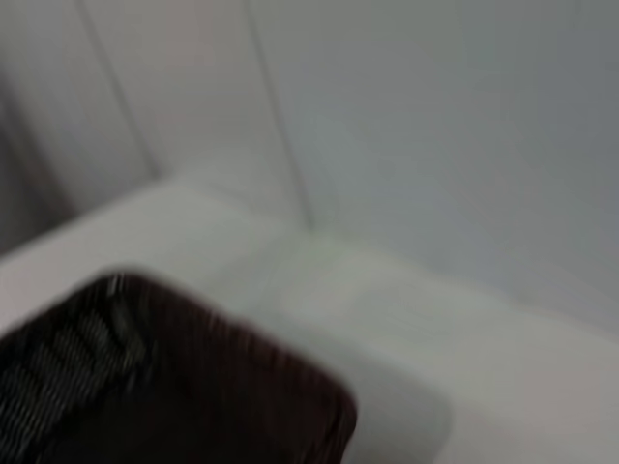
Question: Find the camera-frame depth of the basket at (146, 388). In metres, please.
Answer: 0.57 m

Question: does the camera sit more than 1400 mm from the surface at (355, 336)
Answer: no

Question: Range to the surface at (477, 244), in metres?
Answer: 0.57 m

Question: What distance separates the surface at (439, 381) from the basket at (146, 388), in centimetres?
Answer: 28 cm

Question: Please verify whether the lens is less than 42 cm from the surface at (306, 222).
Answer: no

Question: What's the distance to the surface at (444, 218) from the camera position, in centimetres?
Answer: 58 cm

